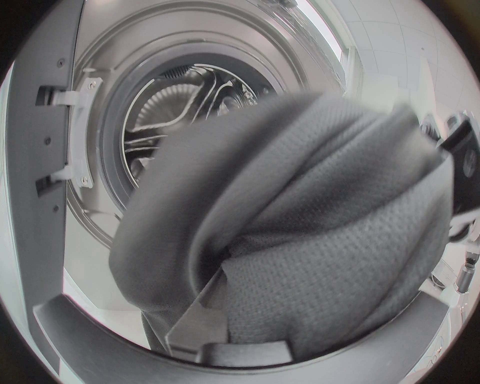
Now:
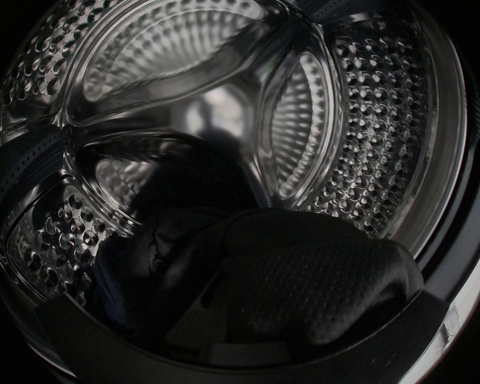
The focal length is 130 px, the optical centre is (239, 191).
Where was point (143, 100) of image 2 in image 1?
[160, 134]
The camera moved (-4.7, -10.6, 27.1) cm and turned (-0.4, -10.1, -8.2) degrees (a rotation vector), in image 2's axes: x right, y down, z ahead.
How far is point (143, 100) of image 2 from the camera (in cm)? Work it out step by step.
Match in image 1: (160, 134)
Lens distortion: too large to triangulate
Depth ~ 10.4 cm
